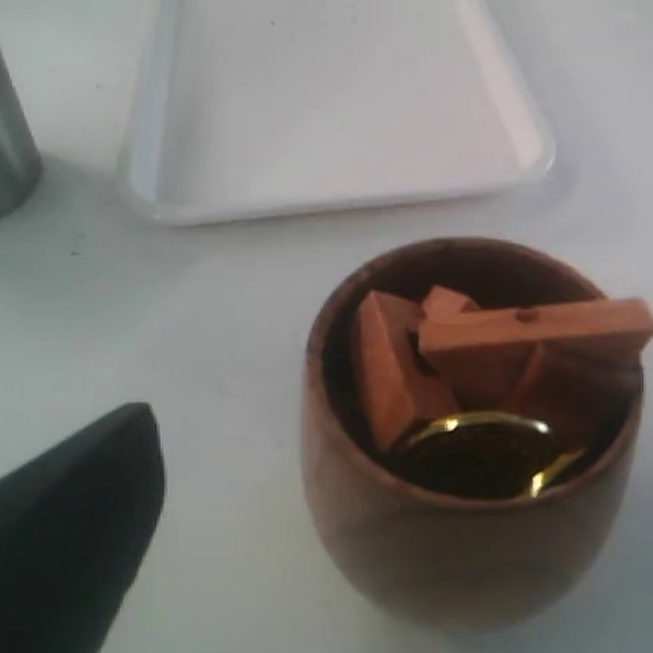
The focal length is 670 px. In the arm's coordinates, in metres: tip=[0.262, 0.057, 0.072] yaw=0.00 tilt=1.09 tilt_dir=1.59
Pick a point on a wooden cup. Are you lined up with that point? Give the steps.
Wooden cup: at (460, 558)
Spot straight below the gripper: (425, 500)
Error right in the picture ≈ 0.006 m
Error up in the picture ≈ -0.010 m
Picture right, in the arm's axes = (cos(yaw), sin(yaw)) = (cos(0.00), sin(0.00)) = (1.000, 0.000)
Picture up, in the arm's axes = (-sin(yaw), cos(yaw)) = (0.000, 1.000)
Move = error right × picture right + error up × picture up = 0.006 × (1.000, 0.000) + (-0.010) × (0.000, 1.000) = (0.006, -0.010) m
Target = tip + move = (0.262, 0.057) + (0.006, -0.010) = (0.268, 0.047) m
Length of the move = √(0.006² + (-0.010)²) = 0.012 m
Lined up (within 0.02 m)? 0.012 < 0.02, so yes
